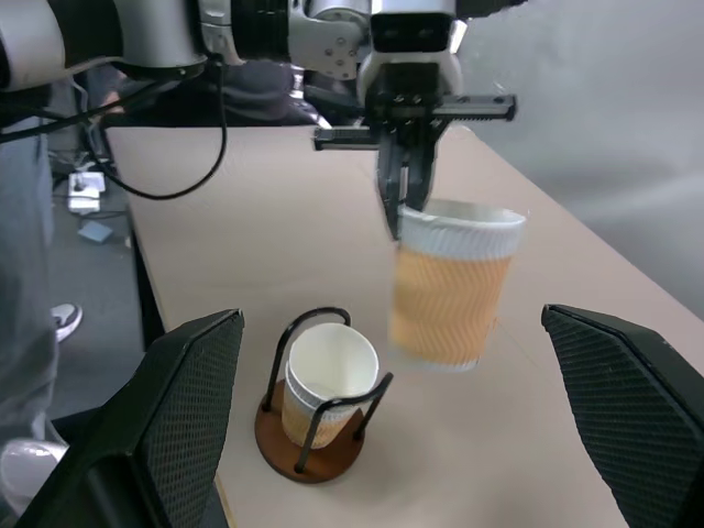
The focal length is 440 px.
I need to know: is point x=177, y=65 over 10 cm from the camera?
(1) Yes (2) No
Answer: (1)
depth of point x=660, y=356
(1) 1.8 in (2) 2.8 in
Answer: (2)
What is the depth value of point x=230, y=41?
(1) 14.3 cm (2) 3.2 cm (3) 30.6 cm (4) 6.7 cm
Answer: (3)
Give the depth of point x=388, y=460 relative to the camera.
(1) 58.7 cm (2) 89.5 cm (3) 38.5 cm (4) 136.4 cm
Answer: (3)
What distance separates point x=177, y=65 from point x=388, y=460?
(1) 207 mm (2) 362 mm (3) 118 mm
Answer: (2)
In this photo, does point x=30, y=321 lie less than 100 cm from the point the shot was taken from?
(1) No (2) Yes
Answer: (2)
